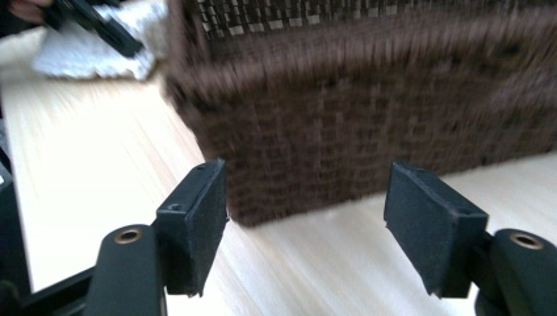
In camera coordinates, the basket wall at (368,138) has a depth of 15.8 cm.
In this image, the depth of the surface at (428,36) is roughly 12.2 cm.
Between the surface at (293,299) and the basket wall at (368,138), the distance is 10.2 cm.
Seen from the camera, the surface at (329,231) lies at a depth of 19.2 cm.
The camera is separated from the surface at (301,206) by 19.3 cm.
